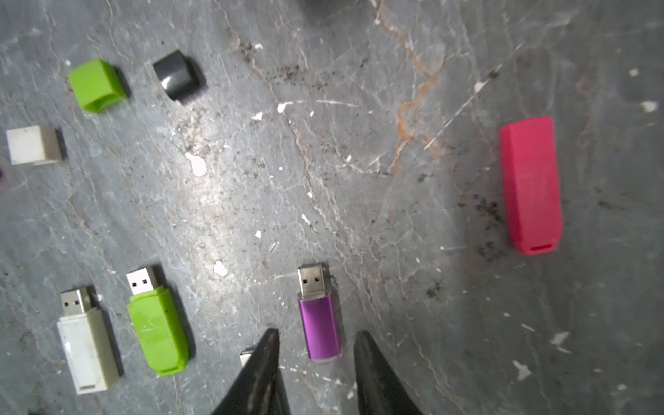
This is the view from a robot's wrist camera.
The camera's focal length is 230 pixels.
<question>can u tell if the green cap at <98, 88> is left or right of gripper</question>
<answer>Left, that's it.</answer>
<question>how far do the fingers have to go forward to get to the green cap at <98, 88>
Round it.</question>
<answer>About 6 cm, forward only.</answer>
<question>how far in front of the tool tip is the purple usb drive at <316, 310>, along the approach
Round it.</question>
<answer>I'd say 2 cm.</answer>
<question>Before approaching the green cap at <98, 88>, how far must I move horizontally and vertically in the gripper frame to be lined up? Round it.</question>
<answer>Move the gripper 11 cm to the left and 9 cm up.</answer>
